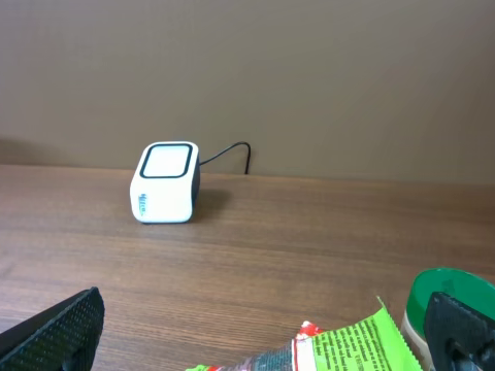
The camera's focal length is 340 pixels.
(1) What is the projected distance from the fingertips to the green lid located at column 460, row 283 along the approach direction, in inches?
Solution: Moving straight along its axis, the tool tip reaches the level of the green lid located at column 460, row 283 after 4.9 inches.
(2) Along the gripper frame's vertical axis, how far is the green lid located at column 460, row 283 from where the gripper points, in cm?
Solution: For the arm to point straight at the green lid located at column 460, row 283, its up/down shift in the tool frame is 10.0 centimetres down.
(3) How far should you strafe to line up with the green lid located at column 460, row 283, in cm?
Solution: To be in line with the green lid located at column 460, row 283, the fingertips should slide 14.7 centimetres to the right.
